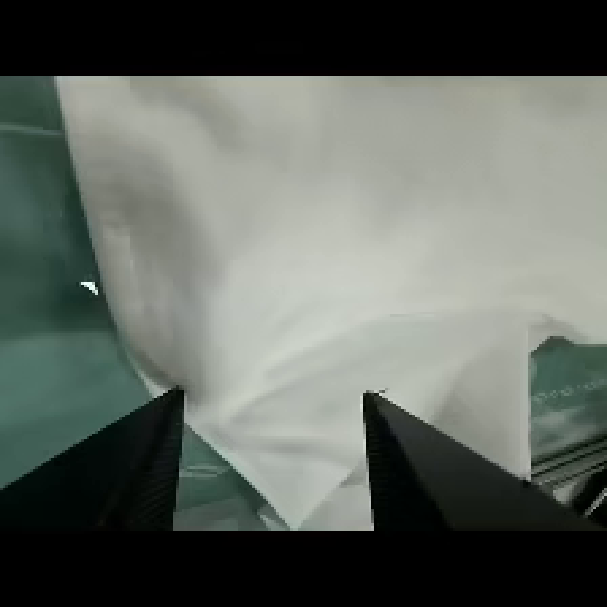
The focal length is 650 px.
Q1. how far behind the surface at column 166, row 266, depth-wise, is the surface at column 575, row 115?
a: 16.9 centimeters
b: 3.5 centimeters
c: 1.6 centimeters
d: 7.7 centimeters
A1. d

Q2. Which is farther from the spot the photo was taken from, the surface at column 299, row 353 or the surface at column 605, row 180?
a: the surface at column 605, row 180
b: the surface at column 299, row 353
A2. a

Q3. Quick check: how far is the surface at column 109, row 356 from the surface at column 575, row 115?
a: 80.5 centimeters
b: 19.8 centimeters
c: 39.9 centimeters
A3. b

